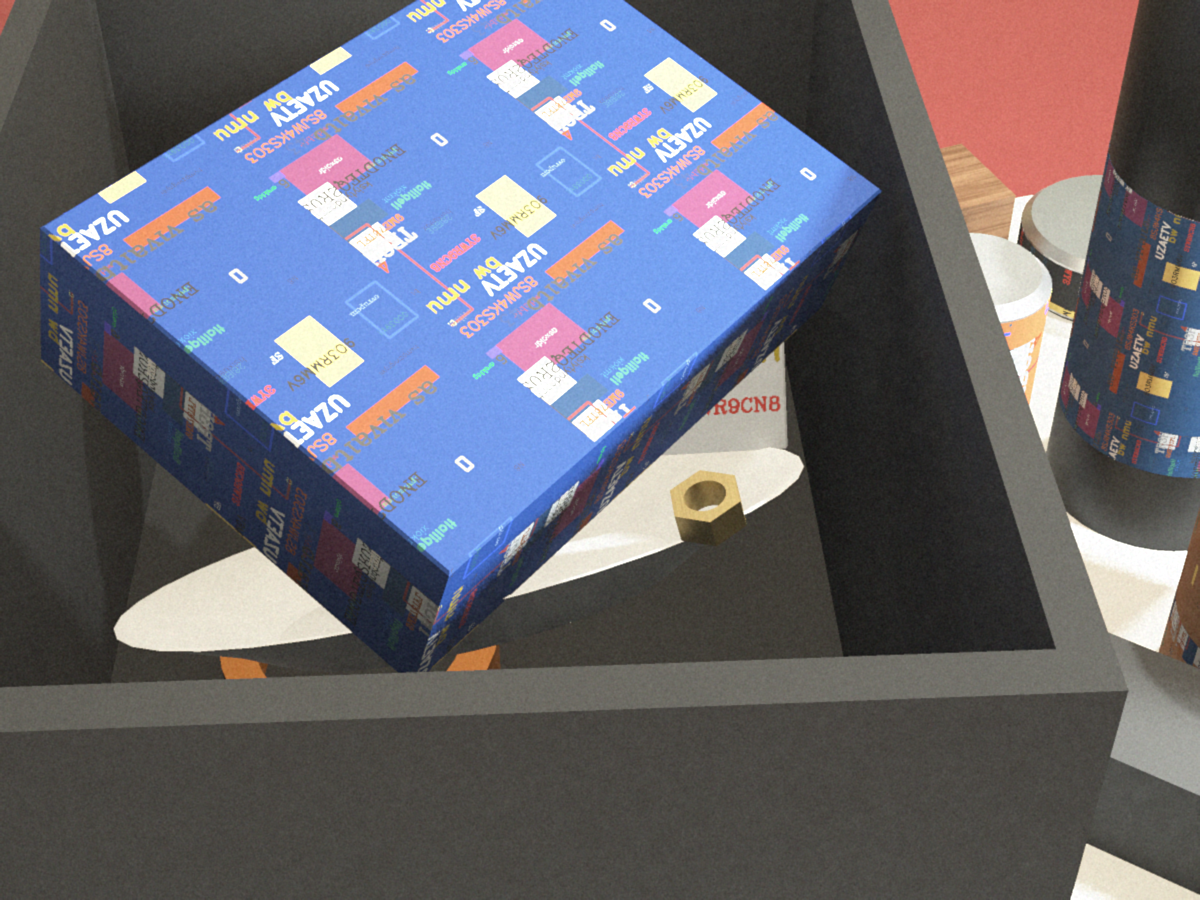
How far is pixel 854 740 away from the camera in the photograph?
1.304 ft

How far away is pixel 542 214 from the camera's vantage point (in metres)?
0.515

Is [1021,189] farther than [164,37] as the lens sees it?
Yes

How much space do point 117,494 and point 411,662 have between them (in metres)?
0.268

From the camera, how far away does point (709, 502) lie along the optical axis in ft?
1.746

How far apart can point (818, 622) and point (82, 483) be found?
0.279 m

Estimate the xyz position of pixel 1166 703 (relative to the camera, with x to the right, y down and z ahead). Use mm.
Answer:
(191, 85, 616)

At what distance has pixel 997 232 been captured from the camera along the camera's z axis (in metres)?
0.856

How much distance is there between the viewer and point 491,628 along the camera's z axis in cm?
53.5

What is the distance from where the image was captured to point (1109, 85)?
263.7 cm

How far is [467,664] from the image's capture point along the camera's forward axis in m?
0.657

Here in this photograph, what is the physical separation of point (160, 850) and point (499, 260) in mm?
182

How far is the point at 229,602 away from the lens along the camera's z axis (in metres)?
0.647

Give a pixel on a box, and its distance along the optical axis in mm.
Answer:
(445, 296), 489 mm

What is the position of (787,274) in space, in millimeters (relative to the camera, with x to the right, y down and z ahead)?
(54, -50, 525)

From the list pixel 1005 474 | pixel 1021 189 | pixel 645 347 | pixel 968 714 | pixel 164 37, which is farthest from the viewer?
pixel 1021 189

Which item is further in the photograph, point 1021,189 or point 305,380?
point 1021,189

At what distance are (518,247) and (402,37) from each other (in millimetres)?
84
